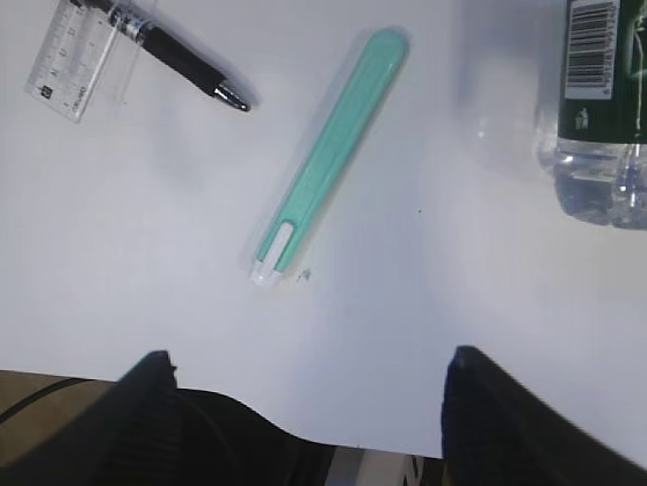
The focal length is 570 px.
**Question:** After a 0.11 m push forward along its pointing axis, is the end effector still shy of the bottle at (623,94)?
A: No
B: Yes
**Answer:** A

**Question:** Is the bottle at (623,94) left or right of the robot hand?
A: right
B: left
**Answer:** A

